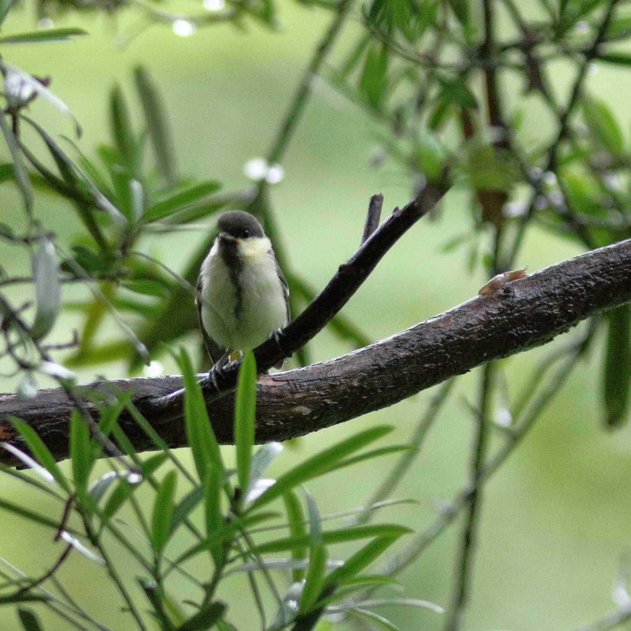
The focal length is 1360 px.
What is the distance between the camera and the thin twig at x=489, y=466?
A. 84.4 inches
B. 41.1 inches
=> B
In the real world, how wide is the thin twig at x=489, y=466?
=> 0.3 inches
